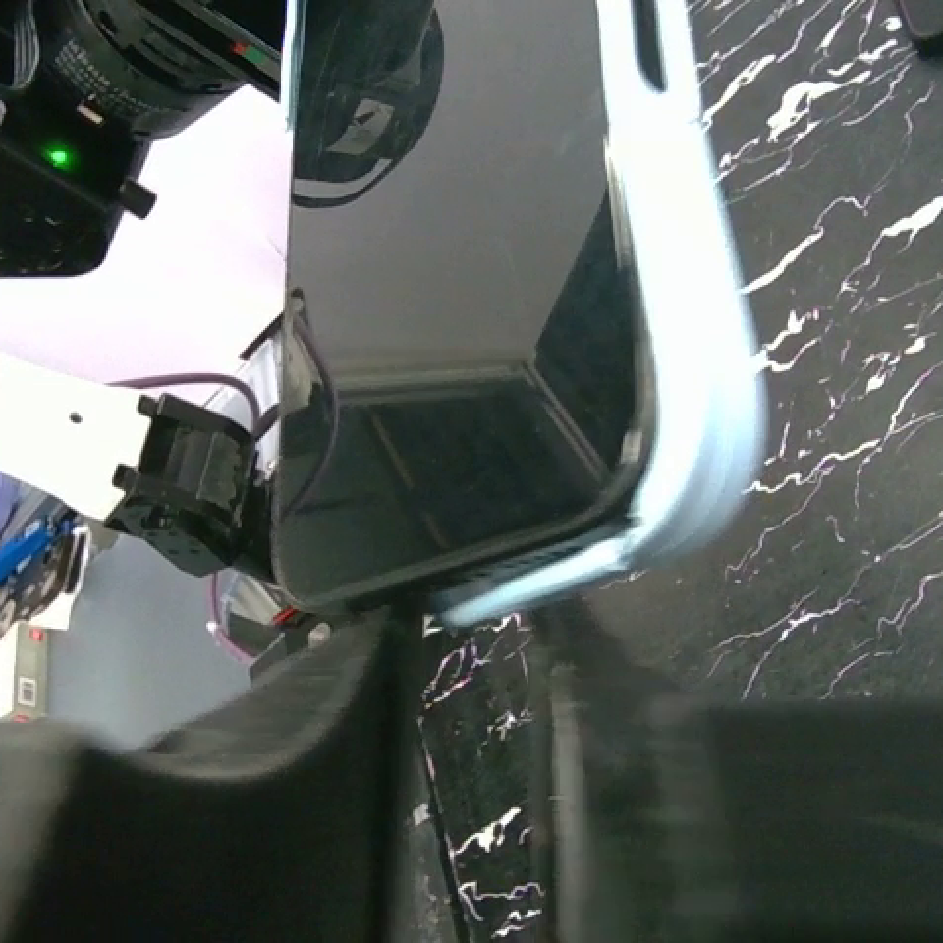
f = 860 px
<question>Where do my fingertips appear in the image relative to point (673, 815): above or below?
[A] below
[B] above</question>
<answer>[B]</answer>
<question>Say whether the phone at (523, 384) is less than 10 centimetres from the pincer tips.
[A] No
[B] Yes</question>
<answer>[B]</answer>
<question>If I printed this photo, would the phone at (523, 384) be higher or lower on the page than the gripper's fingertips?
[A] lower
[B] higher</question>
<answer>[B]</answer>
